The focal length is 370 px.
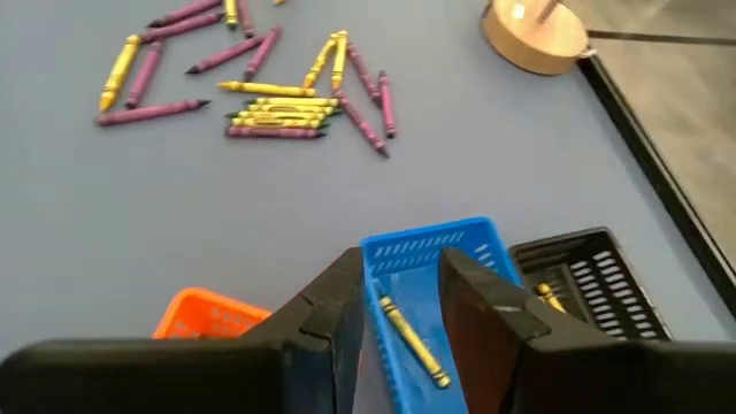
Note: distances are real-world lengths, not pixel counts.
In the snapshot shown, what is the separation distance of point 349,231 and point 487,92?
0.261 meters

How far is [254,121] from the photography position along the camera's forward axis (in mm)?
343

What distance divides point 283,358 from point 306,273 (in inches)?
10.43

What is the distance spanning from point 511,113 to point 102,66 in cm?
42.5

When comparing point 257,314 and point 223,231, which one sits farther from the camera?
point 223,231

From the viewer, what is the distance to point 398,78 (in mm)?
426

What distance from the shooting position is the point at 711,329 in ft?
1.214

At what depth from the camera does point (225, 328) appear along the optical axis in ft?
0.803

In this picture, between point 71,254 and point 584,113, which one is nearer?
point 71,254

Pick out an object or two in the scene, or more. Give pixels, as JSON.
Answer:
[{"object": "blue tray", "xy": [431, 270]}]

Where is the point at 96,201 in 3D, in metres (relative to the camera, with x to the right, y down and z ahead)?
(-0.205, -0.007, 0.283)

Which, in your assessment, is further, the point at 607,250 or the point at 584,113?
the point at 584,113

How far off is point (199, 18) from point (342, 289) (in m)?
0.408

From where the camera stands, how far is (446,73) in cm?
45.1

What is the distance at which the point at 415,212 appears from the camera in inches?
13.75

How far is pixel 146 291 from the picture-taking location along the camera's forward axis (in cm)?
26.4

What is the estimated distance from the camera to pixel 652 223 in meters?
0.420

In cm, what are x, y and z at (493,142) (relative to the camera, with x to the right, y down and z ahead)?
(14.0, -7.6, 41.8)
